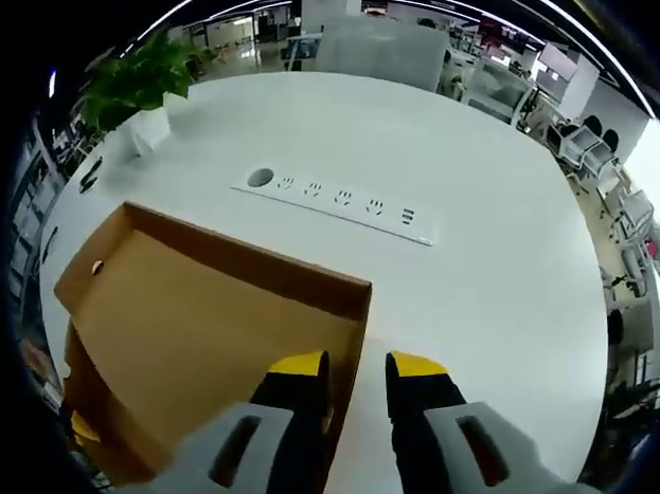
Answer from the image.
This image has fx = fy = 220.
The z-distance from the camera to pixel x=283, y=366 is 8.6 cm.
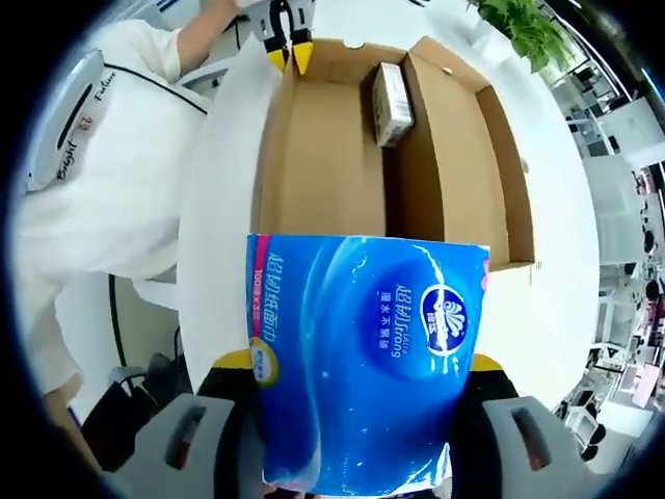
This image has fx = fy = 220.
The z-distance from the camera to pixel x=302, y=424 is 6.1 cm.
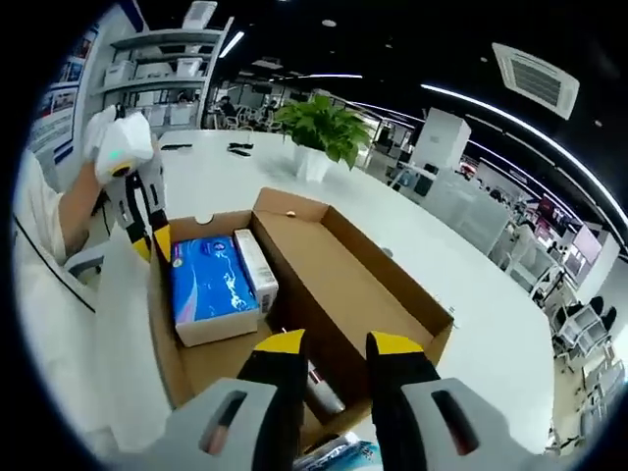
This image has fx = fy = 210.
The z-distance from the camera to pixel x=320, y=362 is 19.2 cm.
